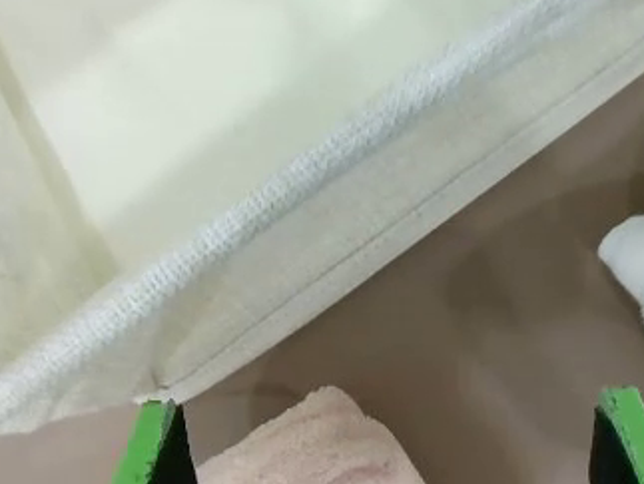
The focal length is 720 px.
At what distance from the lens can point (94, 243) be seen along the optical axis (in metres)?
0.26

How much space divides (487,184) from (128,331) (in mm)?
143

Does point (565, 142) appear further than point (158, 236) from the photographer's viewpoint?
No

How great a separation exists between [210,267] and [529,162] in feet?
0.48

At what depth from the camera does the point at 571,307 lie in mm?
232

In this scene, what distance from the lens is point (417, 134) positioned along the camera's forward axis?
133mm

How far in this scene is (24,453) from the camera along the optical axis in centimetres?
27.2

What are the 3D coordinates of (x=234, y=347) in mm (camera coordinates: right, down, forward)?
(-30, 36, 244)

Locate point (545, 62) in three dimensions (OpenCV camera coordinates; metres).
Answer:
(0.047, -0.038, 0.146)

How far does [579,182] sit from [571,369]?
64 millimetres

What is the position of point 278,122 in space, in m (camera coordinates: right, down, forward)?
(-0.016, -0.042, 0.255)

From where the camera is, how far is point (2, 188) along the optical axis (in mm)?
234

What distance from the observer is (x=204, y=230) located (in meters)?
0.12

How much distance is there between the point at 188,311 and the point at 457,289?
118 mm

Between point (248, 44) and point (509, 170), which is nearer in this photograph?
point (509, 170)

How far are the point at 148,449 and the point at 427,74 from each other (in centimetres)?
8.0

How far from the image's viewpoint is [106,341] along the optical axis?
0.13 m

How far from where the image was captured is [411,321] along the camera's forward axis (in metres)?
0.24

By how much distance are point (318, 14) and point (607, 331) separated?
5.97 inches

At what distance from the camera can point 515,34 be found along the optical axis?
0.379ft
